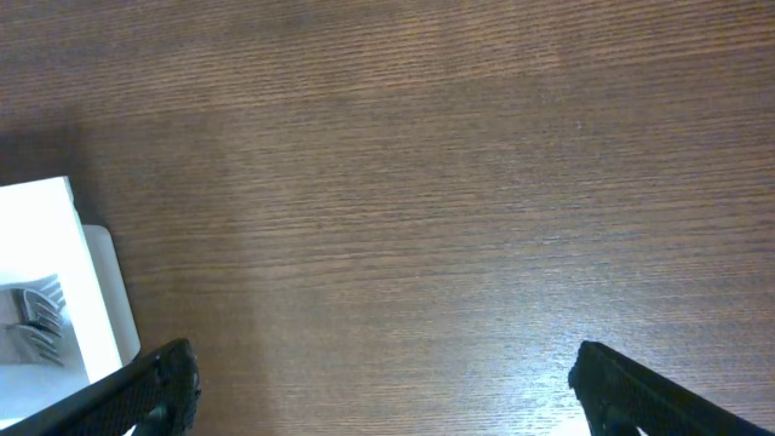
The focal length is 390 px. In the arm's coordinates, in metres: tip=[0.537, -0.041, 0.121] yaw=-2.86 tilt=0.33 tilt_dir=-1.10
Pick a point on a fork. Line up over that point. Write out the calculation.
Fork: at (28, 345)
Spot straight below the gripper: (399, 254)
Error right in the picture ≈ -0.221 m
Error up in the picture ≈ -0.059 m
Picture right, in the arm's axes = (cos(yaw), sin(yaw)) = (cos(-2.86), sin(-2.86)) = (-0.961, -0.278)
Picture up, in the arm's axes = (-sin(yaw), cos(yaw)) = (0.278, -0.961)
Move = error right × picture right + error up × picture up = -0.221 × (-0.961, -0.278) + (-0.059) × (0.278, -0.961) = (0.196, 0.118) m
New position = tip + move = (0.537, -0.041) + (0.196, 0.118) = (0.733, 0.077) m
Distance to move = √(0.196² + 0.118²) = 0.229 m
Lined up before the move (within 0.02 m)? 0.229 ≥ 0.02, so no
